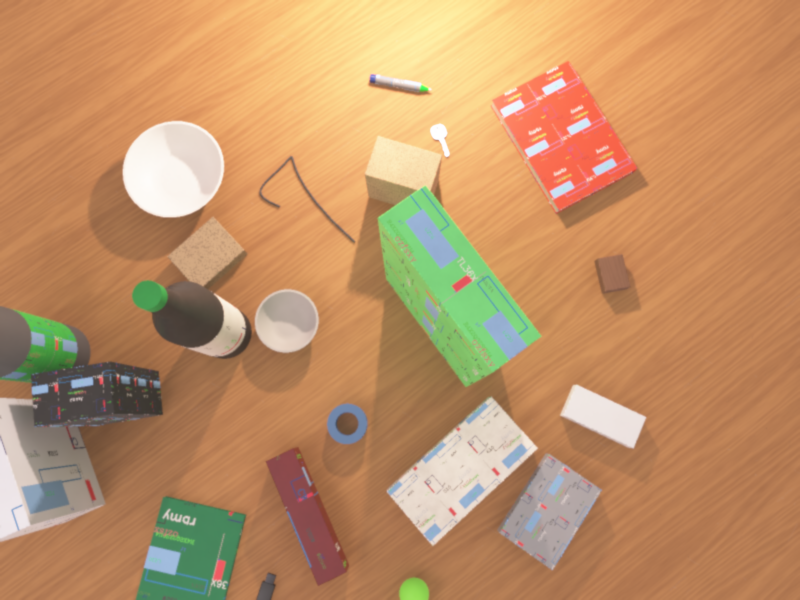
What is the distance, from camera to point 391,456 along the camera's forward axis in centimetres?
94.0

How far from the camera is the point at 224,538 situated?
91.2cm

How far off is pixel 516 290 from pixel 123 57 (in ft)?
2.336

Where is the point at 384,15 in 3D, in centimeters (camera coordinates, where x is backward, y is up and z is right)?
(-106.1, 45.1, -2.5)

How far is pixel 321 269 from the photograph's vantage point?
3.244 ft

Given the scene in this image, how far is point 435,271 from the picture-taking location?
67.5 centimetres

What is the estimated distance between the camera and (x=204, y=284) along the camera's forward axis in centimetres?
96.1

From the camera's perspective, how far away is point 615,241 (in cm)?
99.2

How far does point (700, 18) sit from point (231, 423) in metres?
0.950

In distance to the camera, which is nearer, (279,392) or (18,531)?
(18,531)

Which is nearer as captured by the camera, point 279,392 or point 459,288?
point 459,288

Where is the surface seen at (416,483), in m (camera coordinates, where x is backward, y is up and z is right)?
(-0.895, -0.245, 0.022)

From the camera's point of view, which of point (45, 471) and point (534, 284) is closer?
point (45, 471)

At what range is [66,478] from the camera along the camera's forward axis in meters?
0.860

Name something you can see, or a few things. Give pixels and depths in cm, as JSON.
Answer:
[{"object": "ball", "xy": [414, 590], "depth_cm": 87.3}, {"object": "book", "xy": [562, 137], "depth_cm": 100.1}]

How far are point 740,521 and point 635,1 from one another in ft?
2.613

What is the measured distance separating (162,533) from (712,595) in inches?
29.58

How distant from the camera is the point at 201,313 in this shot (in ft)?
2.516
